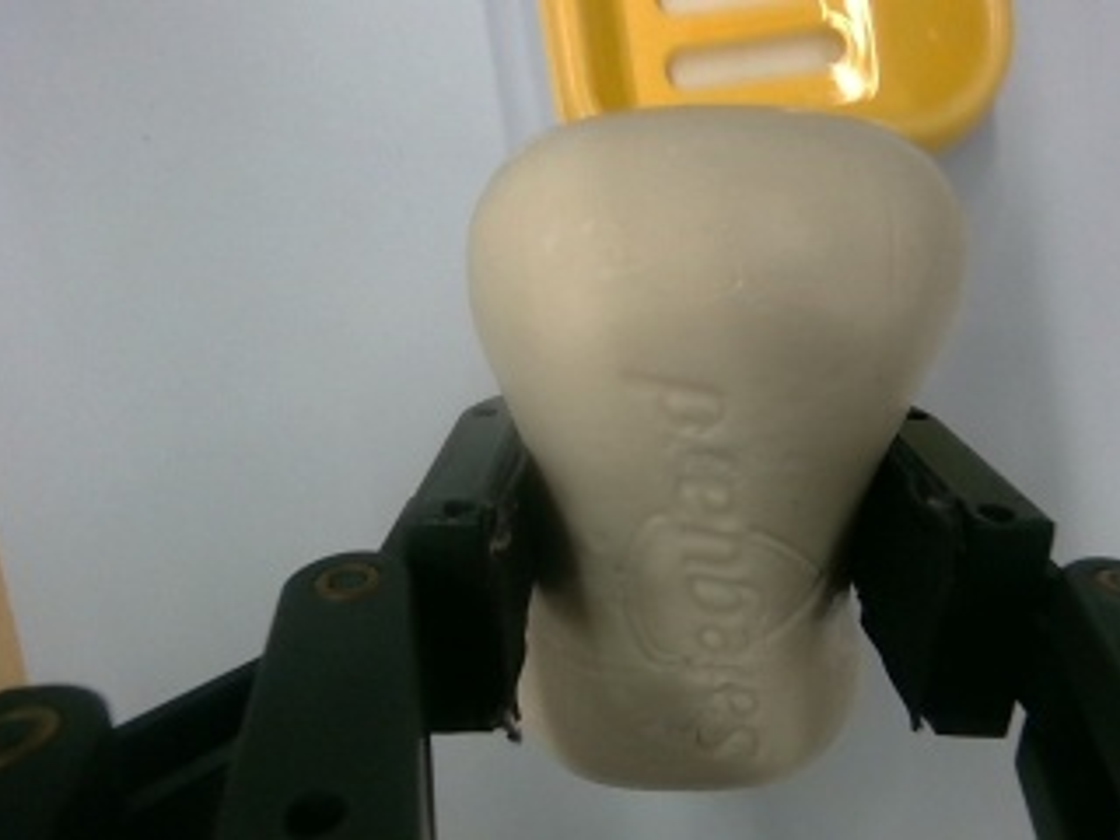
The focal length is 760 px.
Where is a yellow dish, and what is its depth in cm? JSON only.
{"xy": [897, 61], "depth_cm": 17.1}
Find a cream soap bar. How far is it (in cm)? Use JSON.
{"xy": [715, 246], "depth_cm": 5.9}
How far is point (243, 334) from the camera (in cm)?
18.9
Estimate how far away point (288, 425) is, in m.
0.192
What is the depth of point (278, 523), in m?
0.194
